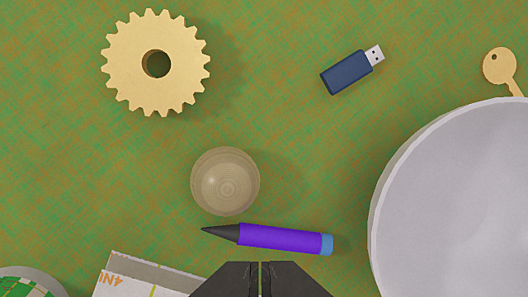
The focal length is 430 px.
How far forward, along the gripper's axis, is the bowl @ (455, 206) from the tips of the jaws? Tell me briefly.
172 millimeters along the approach axis.
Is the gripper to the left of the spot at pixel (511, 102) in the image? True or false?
true
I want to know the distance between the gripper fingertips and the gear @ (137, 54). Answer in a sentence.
It's 162 millimeters.
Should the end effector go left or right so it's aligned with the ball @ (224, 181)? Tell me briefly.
Should be left.
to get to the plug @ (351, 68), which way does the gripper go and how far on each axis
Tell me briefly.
60 millimeters right, 73 millimeters up and 154 millimeters forward.
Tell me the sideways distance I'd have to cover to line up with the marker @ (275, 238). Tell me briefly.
Roughly 10 millimeters right.
